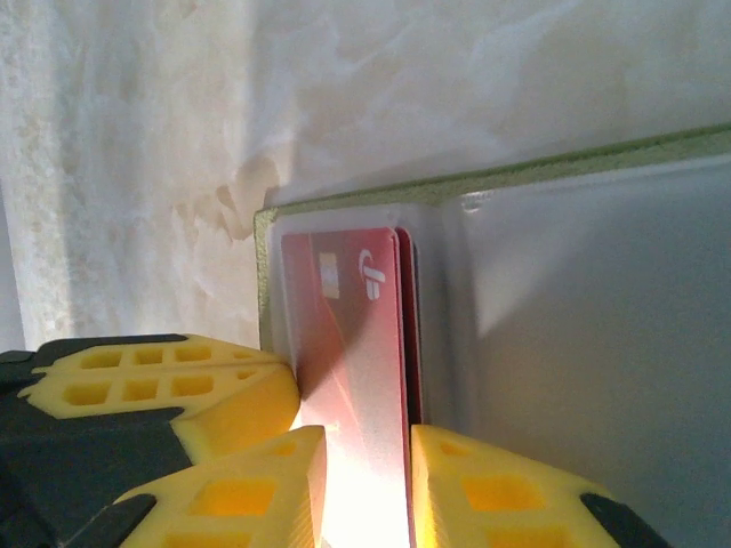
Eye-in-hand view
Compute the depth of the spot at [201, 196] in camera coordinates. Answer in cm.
Around 17.5 cm.
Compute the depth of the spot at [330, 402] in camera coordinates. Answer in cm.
Around 11.7 cm.
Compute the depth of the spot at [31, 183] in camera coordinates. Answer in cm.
Around 39.0 cm.
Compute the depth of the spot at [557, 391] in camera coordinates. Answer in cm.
Around 8.5 cm.
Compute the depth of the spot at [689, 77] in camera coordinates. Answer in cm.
Around 6.6 cm.
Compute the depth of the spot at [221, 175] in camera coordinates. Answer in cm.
Around 16.3 cm.
